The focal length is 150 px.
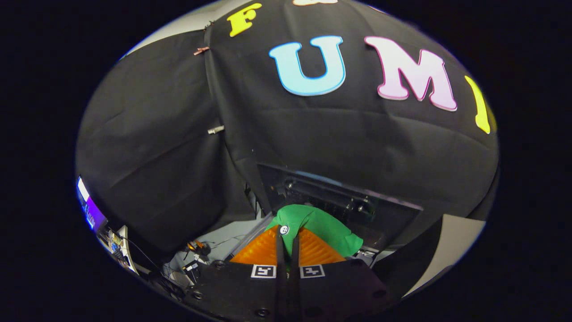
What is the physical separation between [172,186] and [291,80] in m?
0.901

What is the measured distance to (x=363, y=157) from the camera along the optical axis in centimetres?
55.9

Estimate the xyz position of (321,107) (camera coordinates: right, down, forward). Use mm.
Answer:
(128, -272, 529)

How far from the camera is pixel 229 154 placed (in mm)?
920

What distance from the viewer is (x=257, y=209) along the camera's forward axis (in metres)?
1.109

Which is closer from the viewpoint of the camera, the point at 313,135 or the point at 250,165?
the point at 313,135

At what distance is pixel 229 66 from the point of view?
57.4 cm

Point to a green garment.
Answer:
(319,228)

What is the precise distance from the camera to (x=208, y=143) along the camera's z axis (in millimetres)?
805

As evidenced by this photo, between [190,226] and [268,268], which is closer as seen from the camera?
[268,268]

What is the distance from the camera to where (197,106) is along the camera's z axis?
2.210 feet

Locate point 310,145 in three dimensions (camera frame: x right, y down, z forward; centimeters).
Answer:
(9.6, -11.3, 66.0)

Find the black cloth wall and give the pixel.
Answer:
(156, 156)

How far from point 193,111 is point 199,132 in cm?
15.3

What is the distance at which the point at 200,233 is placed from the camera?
0.877 m

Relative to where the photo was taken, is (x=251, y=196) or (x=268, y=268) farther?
(x=251, y=196)

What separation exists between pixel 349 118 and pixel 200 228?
120.6cm

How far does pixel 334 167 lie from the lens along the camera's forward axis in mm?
660

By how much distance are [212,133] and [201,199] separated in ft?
1.648
